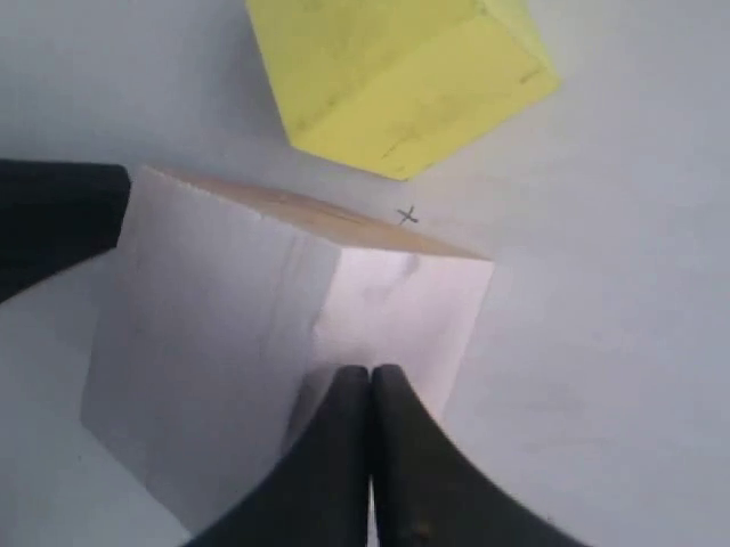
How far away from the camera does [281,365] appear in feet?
0.399

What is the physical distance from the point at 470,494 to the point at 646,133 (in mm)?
124

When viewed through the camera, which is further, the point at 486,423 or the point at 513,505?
the point at 486,423

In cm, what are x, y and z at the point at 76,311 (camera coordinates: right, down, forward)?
(-16.2, 3.4, 32.1)

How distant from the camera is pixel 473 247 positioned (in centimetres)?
18.4

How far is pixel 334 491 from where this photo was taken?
0.073 metres

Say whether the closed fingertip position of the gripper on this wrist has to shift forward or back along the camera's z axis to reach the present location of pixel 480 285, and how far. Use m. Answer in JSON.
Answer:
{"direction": "forward", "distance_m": 0.055}

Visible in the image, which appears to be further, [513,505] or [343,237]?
[343,237]

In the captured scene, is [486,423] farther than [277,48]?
Yes

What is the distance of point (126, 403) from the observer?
0.503 ft

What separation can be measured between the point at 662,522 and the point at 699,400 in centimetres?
3.4

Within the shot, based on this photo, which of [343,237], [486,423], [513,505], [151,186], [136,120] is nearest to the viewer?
[513,505]

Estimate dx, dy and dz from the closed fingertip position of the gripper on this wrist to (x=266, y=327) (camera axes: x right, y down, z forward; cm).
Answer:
(-2.3, -1.7, 0.5)

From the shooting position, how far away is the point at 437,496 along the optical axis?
0.071 meters

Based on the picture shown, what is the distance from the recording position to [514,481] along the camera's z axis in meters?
0.173

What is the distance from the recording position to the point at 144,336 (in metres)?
0.150

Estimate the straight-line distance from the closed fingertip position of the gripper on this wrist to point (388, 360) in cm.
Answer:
2.3

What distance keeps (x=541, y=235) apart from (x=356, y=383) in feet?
0.297

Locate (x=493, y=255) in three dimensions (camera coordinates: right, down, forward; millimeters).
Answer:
(42, 1, 180)

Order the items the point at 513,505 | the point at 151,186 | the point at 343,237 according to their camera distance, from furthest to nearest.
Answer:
the point at 151,186 → the point at 343,237 → the point at 513,505

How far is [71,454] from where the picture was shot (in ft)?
1.043

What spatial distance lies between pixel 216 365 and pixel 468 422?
0.089 m

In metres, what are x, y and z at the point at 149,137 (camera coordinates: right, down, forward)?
(-0.109, -0.059, 0.290)

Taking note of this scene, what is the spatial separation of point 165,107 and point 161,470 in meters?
0.196

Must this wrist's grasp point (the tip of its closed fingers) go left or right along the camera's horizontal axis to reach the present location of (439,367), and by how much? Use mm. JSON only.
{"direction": "right", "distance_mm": 22}

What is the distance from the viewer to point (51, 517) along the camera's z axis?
32.6cm
